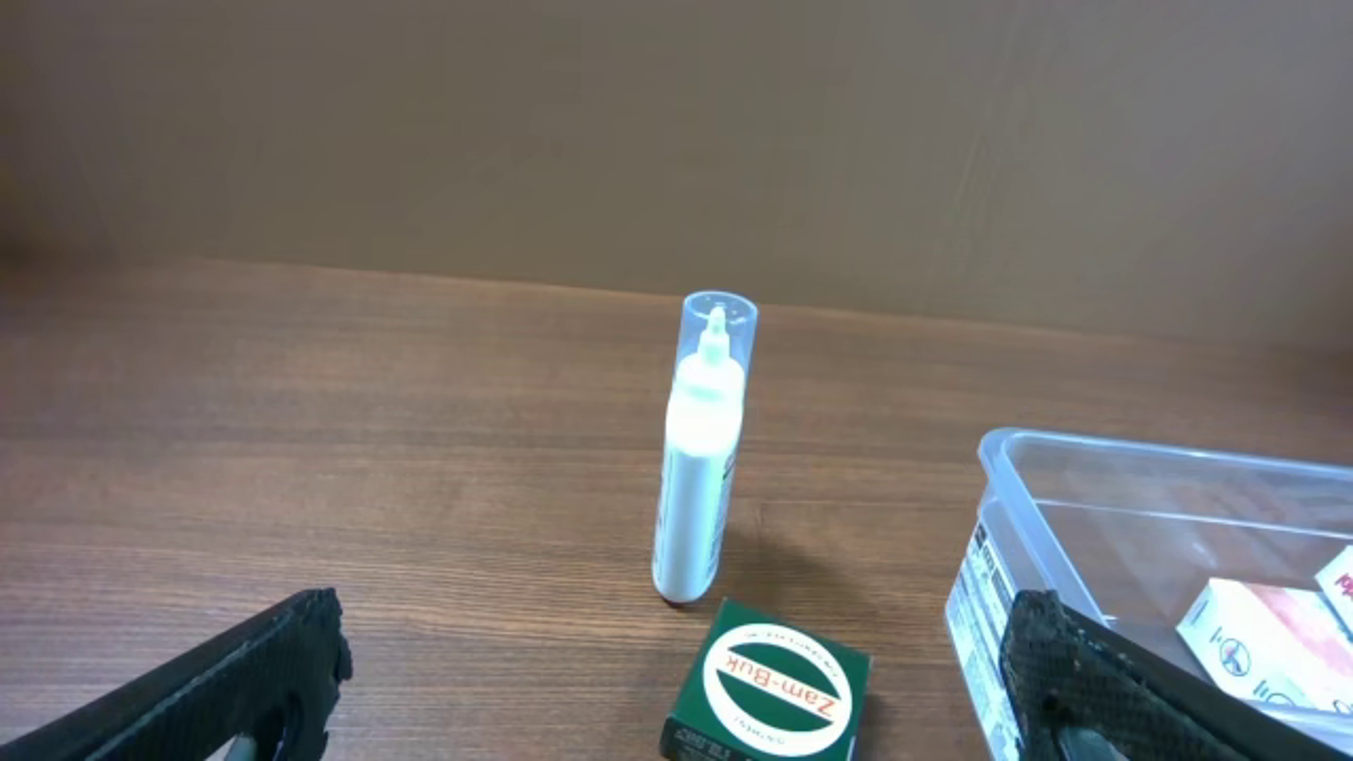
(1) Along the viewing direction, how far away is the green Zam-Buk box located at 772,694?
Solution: approximately 25.4 centimetres
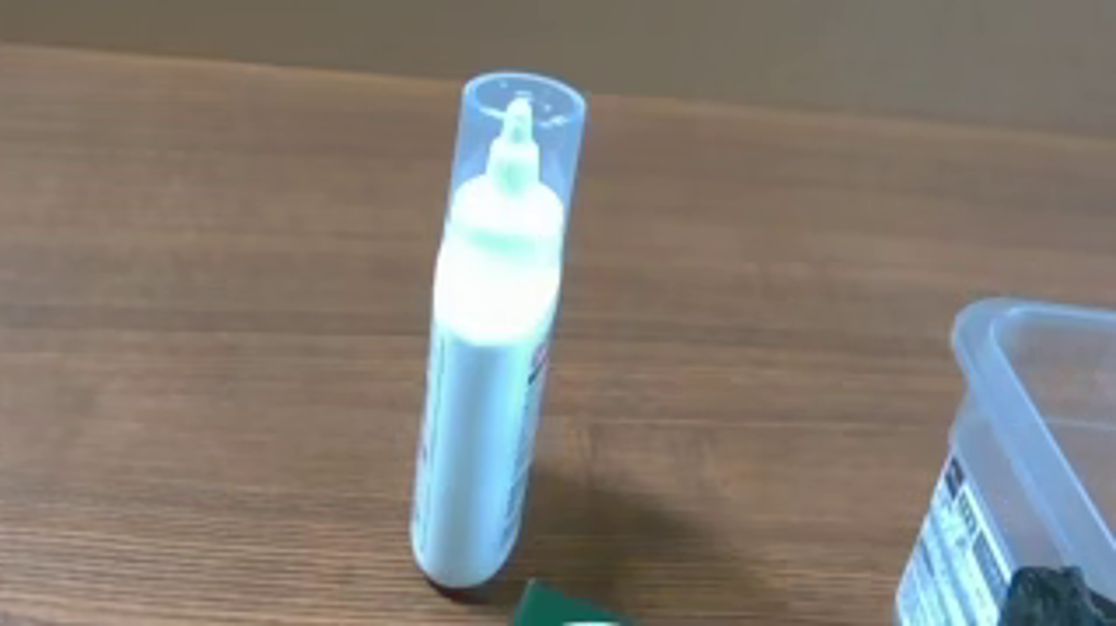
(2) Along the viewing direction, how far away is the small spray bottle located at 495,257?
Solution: approximately 27.2 centimetres
